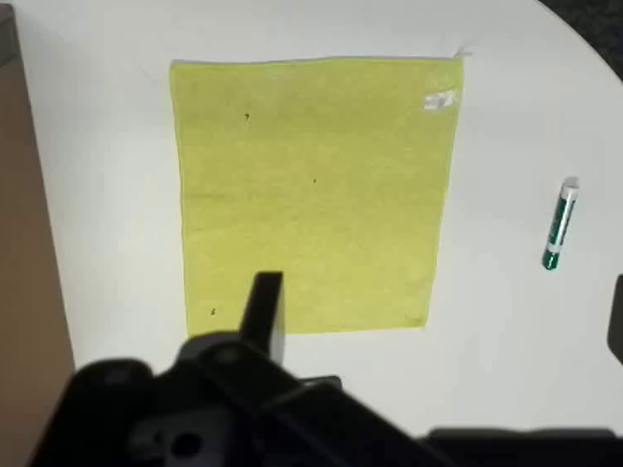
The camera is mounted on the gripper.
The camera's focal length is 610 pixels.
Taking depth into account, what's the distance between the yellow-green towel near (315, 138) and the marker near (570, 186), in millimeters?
Just about 326 mm.

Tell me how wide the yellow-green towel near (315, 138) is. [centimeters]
Looks like 31.3 cm.

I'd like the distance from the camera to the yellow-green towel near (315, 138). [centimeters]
About 69.2 cm.

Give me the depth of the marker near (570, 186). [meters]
It's roughly 0.759 m from the lens.

